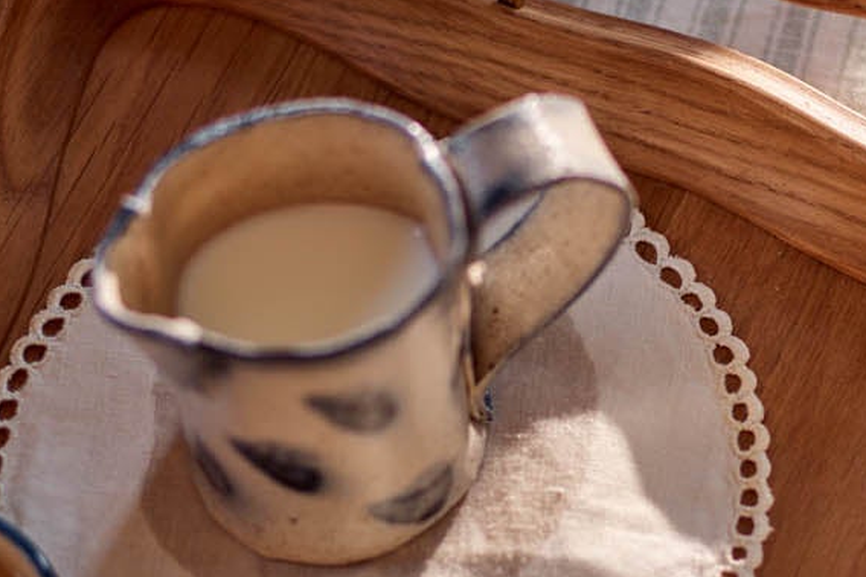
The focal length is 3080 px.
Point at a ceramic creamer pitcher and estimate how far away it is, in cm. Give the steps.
Pixel: (351, 301)
Opposite edges: (186, 431), (590, 119)
Apparent span = √((590 - 186)² + (431 - 119)²) = 510 px
Actual span ≈ 10.6 cm
Distance from the camera = focal length × actual span / apparent span = 3080 × 10.6 / 510 = 64.0 cm
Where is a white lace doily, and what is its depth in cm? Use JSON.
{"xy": [503, 568], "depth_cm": 69.2}
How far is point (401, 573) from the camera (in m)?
0.69
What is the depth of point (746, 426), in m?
0.71
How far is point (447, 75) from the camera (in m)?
0.75
